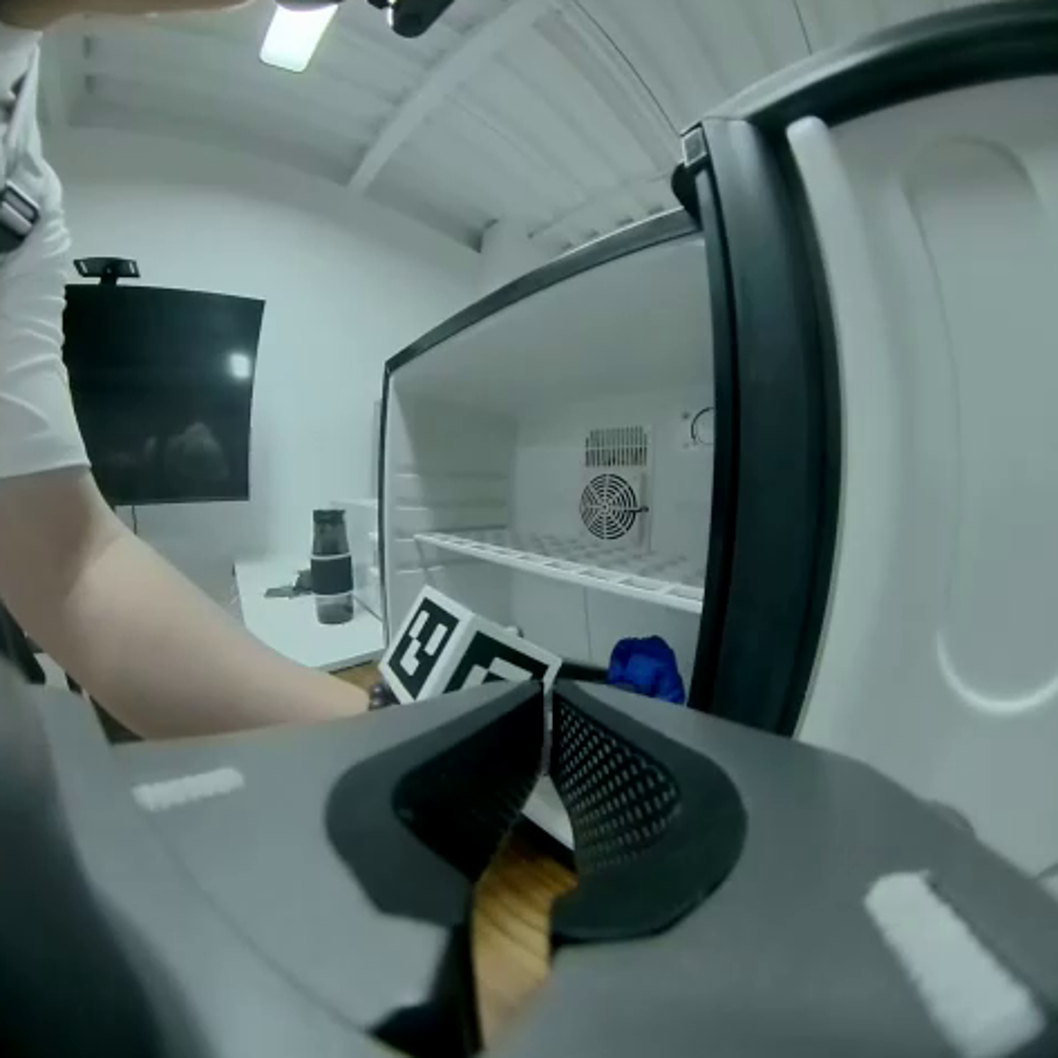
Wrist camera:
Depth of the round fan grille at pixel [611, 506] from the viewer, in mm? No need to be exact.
I'd estimate 407mm.
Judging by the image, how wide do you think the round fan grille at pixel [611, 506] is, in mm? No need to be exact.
I'd say 72mm.
